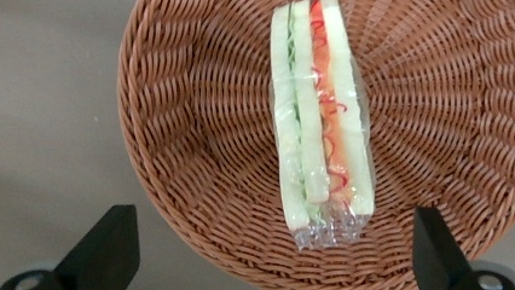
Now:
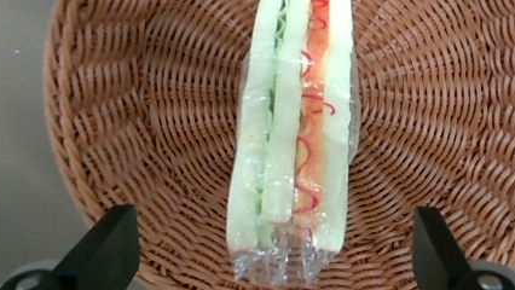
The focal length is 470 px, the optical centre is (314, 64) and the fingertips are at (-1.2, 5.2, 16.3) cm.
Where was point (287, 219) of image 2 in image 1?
[326, 198]
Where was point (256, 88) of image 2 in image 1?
[283, 105]
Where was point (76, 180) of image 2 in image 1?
[150, 178]
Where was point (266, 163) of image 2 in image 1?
[302, 160]
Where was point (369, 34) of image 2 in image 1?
[365, 37]
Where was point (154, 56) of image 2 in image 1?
[204, 67]
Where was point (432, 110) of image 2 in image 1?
[435, 85]
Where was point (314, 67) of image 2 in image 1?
[324, 77]
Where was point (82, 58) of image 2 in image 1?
[146, 79]
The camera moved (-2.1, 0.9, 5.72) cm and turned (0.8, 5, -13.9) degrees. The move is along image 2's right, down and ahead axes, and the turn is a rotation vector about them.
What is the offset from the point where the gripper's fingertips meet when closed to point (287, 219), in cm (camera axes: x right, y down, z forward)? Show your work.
In image 1: (326, 198)
Lens distortion: small
With the camera's turn undone = (326, 198) rotated by (-0.8, -5, 13.9) degrees = (252, 200)
Disparity in x = 252 − 287 = -35 px
Pixels from centre = 252 − 314 = -62 px
Depth = (focal length × move right − pixels from centre × move ahead) ÷ disparity = (470 × (-2.1) − (-62) × 5.72) ÷ (-35) = (-987 − (-354.64)) ÷ (-35) = -632.36 ÷ (-35) = 18.1 cm
Right of the camera = (x − centre x) × depth ÷ focal length = (287 − 314) × 18.1 ÷ 470 = -1.0 cm
Down from the camera = (y − centre y) × depth ÷ focal length = (219 − 64) × 18.1 ÷ 470 = 6.0 cm
From the fingertips = (right, down, depth) − fingertips = (-1.0, 6.0, 18.1) − (-1.2, 5.2, 16.3) = (0.2, 0.8, 1.8) cm
Between the fingers? no
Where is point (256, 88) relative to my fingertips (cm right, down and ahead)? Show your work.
In image 1: (283, 105)
Lens distortion: small
With the camera's turn undone = (283, 105) rotated by (-0.8, -5, 13.9) degrees = (232, 98)
Disparity in x = 232 − 256 = -24 px
Pixels from centre = 232 − 314 = -82 px
Depth = (focal length × move right − pixels from centre × move ahead) ÷ disparity = (470 × (-2.1) − (-82) × 5.72) ÷ (-24) = (-987 − (-469.04)) ÷ (-24) = -517.96 ÷ (-24) = 21.6 cm
Right of the camera = (x − centre x) × depth ÷ focal length = (256 − 314) × 21.6 ÷ 470 = -2.7 cm
Down from the camera = (y − centre y) × depth ÷ focal length = (88 − 64) × 21.6 ÷ 470 = 1.1 cm
From the fingertips = (right, down, depth) − fingertips = (-2.7, 1.1, 21.6) − (-1.2, 5.2, 16.3) = (-1.5, -4.1, 5.3) cm
Between the fingers? no
